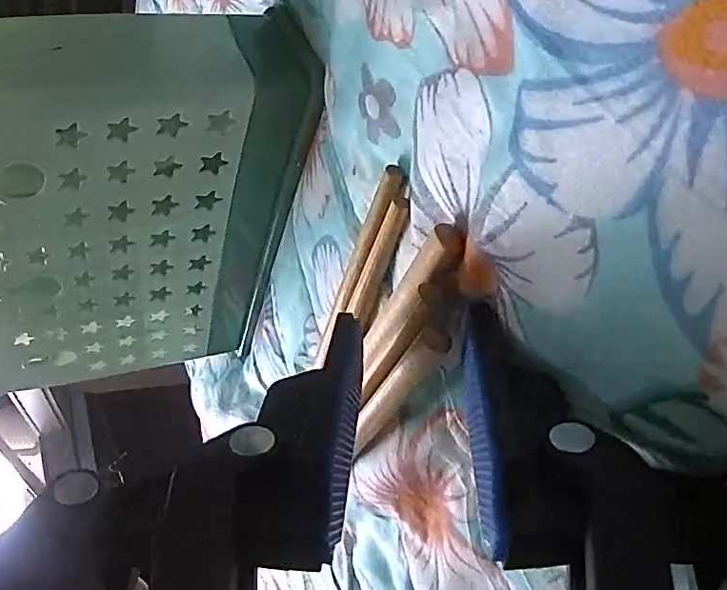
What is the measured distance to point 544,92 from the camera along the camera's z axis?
3.10 inches

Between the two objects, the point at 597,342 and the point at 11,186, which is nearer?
the point at 597,342

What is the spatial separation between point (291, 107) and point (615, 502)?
155 millimetres

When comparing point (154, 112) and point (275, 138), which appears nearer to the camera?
point (154, 112)

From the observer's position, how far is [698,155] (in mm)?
58

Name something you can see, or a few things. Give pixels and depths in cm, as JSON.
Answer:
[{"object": "caddy", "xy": [82, 206], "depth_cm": 18.1}]

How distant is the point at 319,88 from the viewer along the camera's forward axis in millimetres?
175

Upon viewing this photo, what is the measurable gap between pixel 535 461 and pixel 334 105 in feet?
0.368

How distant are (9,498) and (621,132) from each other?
197.1cm

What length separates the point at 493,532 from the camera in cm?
7.8

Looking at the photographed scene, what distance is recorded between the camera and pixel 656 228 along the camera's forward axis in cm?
6.8

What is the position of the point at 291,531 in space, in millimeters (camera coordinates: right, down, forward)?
(-10, 32, 75)

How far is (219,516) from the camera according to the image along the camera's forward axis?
0.229 ft

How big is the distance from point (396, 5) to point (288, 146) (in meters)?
0.095

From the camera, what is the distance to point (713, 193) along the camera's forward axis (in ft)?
0.191

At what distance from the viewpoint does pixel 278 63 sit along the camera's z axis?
178 millimetres

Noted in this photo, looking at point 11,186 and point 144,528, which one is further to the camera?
point 11,186

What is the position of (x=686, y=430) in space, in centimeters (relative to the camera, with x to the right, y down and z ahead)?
(4.4, 2.1, 7.2)
